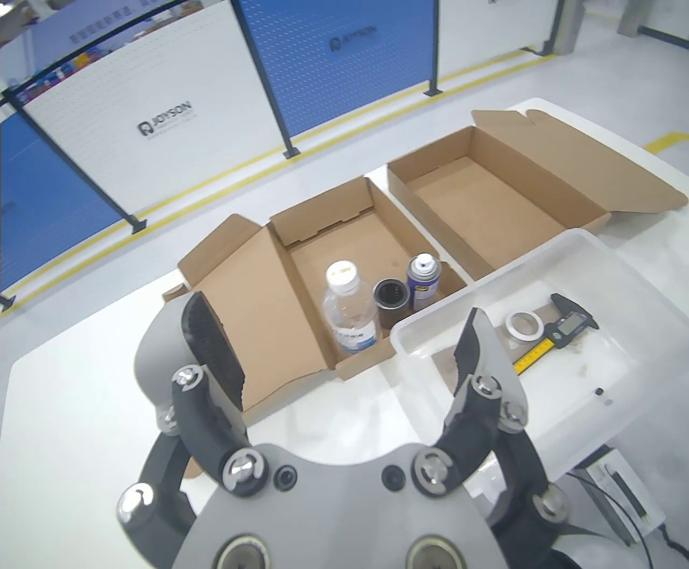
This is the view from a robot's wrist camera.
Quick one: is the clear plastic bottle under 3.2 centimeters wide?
Nope
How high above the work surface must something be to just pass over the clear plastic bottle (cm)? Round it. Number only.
18
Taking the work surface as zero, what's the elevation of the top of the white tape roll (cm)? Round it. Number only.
2
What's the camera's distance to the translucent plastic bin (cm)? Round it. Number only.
31
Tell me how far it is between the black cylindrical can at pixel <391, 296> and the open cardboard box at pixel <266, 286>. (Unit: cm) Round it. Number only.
20
